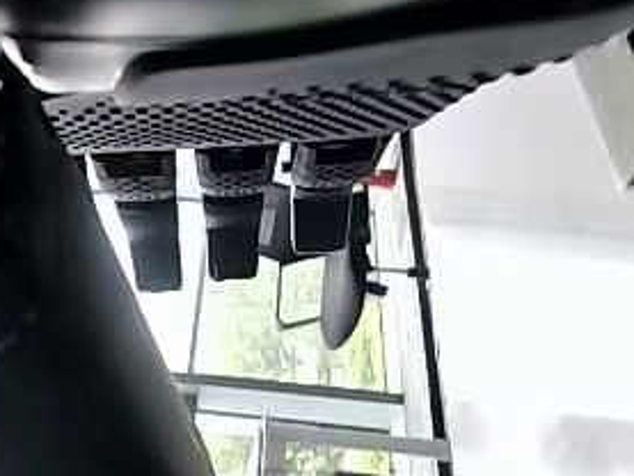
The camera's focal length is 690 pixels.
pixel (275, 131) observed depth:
10.4 cm.
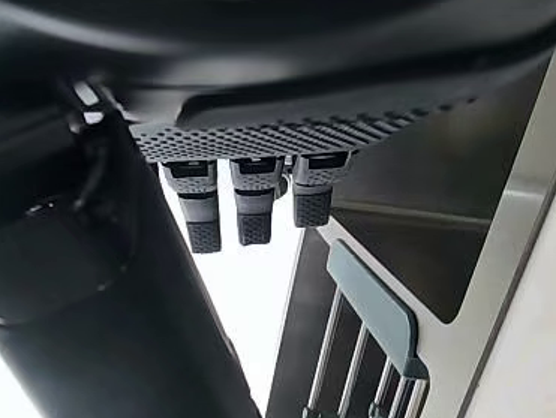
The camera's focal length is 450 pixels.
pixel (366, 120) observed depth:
7.6 cm.
